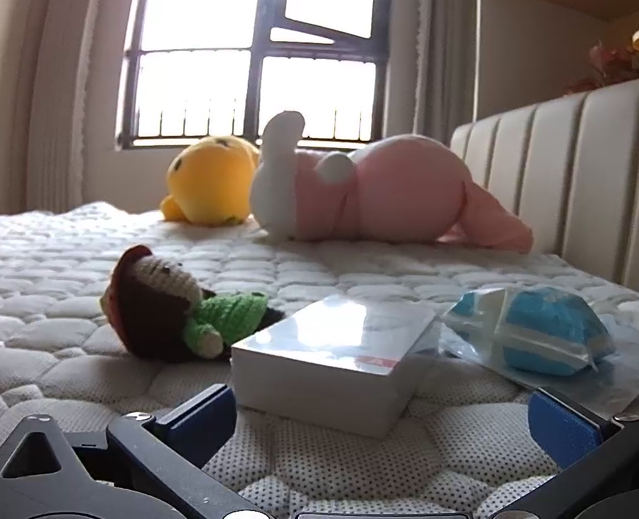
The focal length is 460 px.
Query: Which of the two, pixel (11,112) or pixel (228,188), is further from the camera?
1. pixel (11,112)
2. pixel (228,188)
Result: 1
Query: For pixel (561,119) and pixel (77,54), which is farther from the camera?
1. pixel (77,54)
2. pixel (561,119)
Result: 1
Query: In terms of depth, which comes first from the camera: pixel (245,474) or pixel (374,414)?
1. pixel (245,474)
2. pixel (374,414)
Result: 1
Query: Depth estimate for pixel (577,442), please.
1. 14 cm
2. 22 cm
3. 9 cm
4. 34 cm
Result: 3
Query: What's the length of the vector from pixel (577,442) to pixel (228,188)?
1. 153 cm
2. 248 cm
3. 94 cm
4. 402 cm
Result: 3
